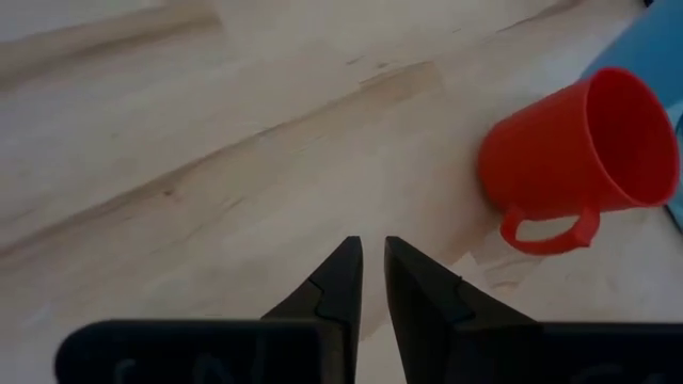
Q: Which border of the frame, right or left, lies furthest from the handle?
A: Left.
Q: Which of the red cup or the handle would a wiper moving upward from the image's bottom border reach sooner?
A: The handle.
